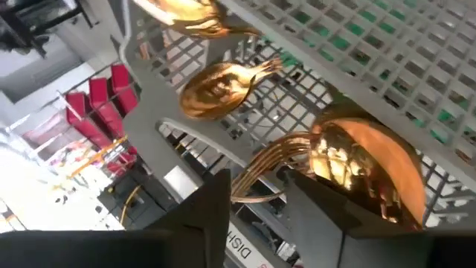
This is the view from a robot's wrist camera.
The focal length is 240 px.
Question: Report the horizontal and vertical correction that brings the gripper in line with the large spoon bowl at x=364, y=164. In centimeters, please. A rough figure will do. Answer in a sentence.
Answer: The in-plane displacement between the gripper axis and the large spoon bowl at x=364, y=164 amounts to 4 cm to the right and 2 cm up.

Question: how far do the fingers have to go forward to get to the fork at x=260, y=167
In centimeters, please. A rough figure will do. Answer in a sentence.
Answer: The remaining forward travel before the fingers are even with the fork at x=260, y=167 is 4 cm.

Question: Determine whether the gripper is lined up with the fork at x=260, y=167 to a tolerance of 3.1 cm. Write 1 for yes and 0 for no.
Answer: 1

